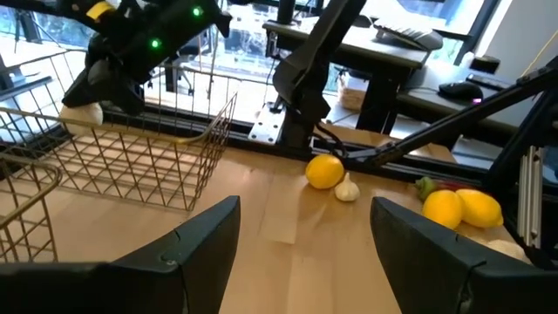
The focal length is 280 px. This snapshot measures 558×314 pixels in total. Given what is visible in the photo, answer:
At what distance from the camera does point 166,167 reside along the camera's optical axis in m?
0.430

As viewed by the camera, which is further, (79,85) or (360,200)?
(360,200)

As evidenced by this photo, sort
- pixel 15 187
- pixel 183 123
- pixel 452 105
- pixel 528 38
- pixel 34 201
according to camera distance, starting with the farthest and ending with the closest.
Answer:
1. pixel 528 38
2. pixel 452 105
3. pixel 183 123
4. pixel 15 187
5. pixel 34 201

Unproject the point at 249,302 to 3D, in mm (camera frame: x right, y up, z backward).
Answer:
(-31, -139, -276)

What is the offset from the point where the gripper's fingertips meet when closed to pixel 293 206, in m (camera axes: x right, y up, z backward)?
(0.007, -0.046, -0.290)

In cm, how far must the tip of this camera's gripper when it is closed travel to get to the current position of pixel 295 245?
24.9

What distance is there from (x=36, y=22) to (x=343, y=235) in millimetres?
3954

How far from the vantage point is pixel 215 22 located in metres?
0.315

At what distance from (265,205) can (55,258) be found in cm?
23.2

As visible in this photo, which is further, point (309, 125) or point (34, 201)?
point (309, 125)

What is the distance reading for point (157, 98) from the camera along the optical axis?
0.573 metres

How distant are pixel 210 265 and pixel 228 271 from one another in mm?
20

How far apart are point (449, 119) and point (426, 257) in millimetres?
437

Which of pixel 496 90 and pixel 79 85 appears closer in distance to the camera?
pixel 79 85

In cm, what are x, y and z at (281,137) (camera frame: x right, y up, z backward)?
(-0.1, 4.1, -50.5)

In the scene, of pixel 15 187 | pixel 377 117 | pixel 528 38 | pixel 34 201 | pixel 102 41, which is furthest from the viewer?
pixel 528 38

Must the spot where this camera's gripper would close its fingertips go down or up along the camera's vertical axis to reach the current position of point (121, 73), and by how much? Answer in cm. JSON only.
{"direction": "up", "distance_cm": 10.8}

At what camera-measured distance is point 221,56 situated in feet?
10.153

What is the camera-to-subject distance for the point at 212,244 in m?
0.074

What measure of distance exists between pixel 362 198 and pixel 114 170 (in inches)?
14.53

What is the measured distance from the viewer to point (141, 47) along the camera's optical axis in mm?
302

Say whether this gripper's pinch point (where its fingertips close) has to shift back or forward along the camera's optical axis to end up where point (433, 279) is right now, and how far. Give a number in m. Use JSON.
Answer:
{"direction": "back", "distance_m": 0.041}

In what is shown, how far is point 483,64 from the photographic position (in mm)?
1235

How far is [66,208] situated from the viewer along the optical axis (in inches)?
13.18

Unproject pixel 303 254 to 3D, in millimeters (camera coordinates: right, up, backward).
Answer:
(26, -111, -334)

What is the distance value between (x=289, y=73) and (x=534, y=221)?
425mm

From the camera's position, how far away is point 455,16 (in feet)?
9.037
